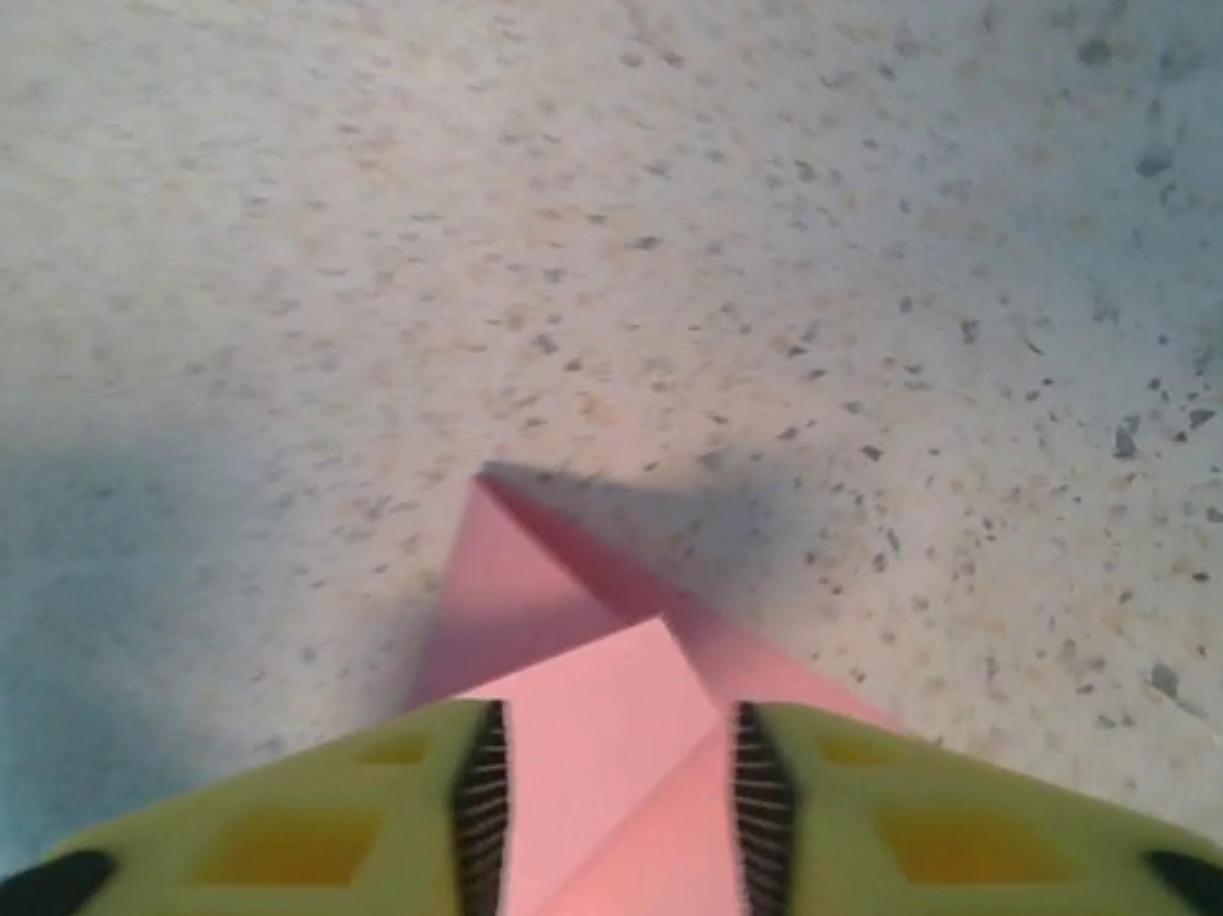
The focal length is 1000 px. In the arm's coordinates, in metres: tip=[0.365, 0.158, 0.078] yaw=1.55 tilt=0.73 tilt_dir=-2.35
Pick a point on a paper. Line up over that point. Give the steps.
Paper: pixel (617, 673)
Spot straight below the gripper: (875, 611)
Gap right in the picture ≈ -0.038 m
Gap up in the picture ≈ -0.012 m
Picture right, in the arm's axes = (cos(yaw), sin(yaw)) = (cos(1.55), sin(1.55)) = (0.021, 1.000)
Picture up, in the arm's axes = (-sin(yaw), cos(yaw)) = (-1.000, 0.021)
Move = gap right · picture right + gap up · picture up = -0.038 · (0.021, 1.000) + (-0.012) · (-1.000, 0.021) = (0.011, -0.038) m
New position = tip + move = (0.365, 0.158) + (0.011, -0.038) = (0.376, 0.120) m
Distance to move = √(0.011² + (-0.038)²) = 0.040 m
Lined up already (within 0.02 m)? 0.040 ≥ 0.02, so no
